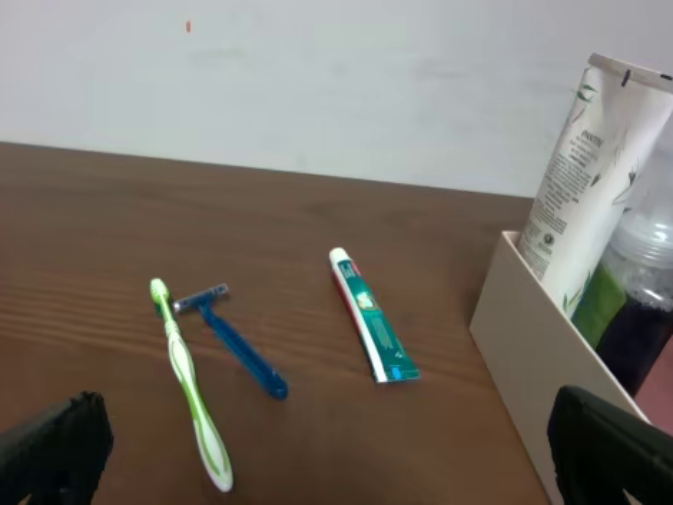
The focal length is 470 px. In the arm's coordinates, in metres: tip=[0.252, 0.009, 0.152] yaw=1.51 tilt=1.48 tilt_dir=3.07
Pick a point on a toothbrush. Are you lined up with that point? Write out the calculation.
Toothbrush: pixel (211, 447)
Spot straight below the gripper: below the image
Gap right in the image ≈ -0.042 m
Gap up in the image ≈ 0.098 m
Image right, in the arm's axes = (cos(yaw), sin(yaw)) = (cos(1.51), sin(1.51)) = (0.061, 0.998)
Image up, in the arm's axes = (-sin(yaw), cos(yaw)) = (-0.998, 0.061)
Move = gap right × image right + gap up × image up = -0.042 × (0.061, 0.998) + 0.098 × (-0.998, 0.061) = (-0.100, -0.036) m
Goal = tip + move = (0.252, 0.009) + (-0.100, -0.036) = (0.152, -0.027) m
Distance to move = √((-0.100)² + (-0.036)²) = 0.106 m
Lined up (within 0.02 m)? 0.106 ≥ 0.02, so no
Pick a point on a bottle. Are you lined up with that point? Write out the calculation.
Bottle: pixel (640, 296)
Spot straight below the gripper: below the image
Gap right in the image ≈ 0.196 m
Gap up in the image ≈ 0.150 m
Image right, in the arm's axes = (cos(yaw), sin(yaw)) = (cos(1.51), sin(1.51)) = (0.061, 0.998)
Image up, in the arm's axes = (-sin(yaw), cos(yaw)) = (-0.998, 0.061)
Move = gap right × image right + gap up × image up = 0.196 × (0.061, 0.998) + 0.150 × (-0.998, 0.061) = (-0.138, 0.205) m
Goal = tip + move = (0.252, 0.009) + (-0.138, 0.205) = (0.114, 0.214) m
Distance to move = √((-0.138)² + 0.205²) = 0.247 m
Lined up (within 0.02 m)? 0.247 ≥ 0.02, so no
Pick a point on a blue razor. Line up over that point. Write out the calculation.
Blue razor: pixel (198, 302)
Spot straight below the gripper: below the image
Gap right in the image ≈ -0.078 m
Gap up in the image ≈ 0.230 m
Image right, in the arm's axes = (cos(yaw), sin(yaw)) = (cos(1.51), sin(1.51)) = (0.061, 0.998)
Image up, in the arm's axes = (-sin(yaw), cos(yaw)) = (-0.998, 0.061)
Move = gap right × image right + gap up × image up = -0.078 × (0.061, 0.998) + 0.230 × (-0.998, 0.061) = (-0.234, -0.064) m
Goal = tip + move = (0.252, 0.009) + (-0.234, -0.064) = (0.018, -0.055) m
Distance to move = √((-0.234)² + (-0.064)²) = 0.243 m
Lined up already (within 0.02 m)? 0.243 ≥ 0.02, so no
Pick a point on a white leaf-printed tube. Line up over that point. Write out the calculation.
White leaf-printed tube: pixel (625, 99)
Spot straight below the gripper: below the image
Gap right in the image ≈ 0.163 m
Gap up in the image ≈ 0.188 m
Image right, in the arm's axes = (cos(yaw), sin(yaw)) = (cos(1.51), sin(1.51)) = (0.061, 0.998)
Image up, in the arm's axes = (-sin(yaw), cos(yaw)) = (-0.998, 0.061)
Move = gap right × image right + gap up × image up = 0.163 × (0.061, 0.998) + 0.188 × (-0.998, 0.061) = (-0.178, 0.174) m
Goal = tip + move = (0.252, 0.009) + (-0.178, 0.174) = (0.074, 0.183) m
Distance to move = √((-0.178)² + 0.174²) = 0.249 m
Lined up already (within 0.02 m)? 0.249 ≥ 0.02, so no
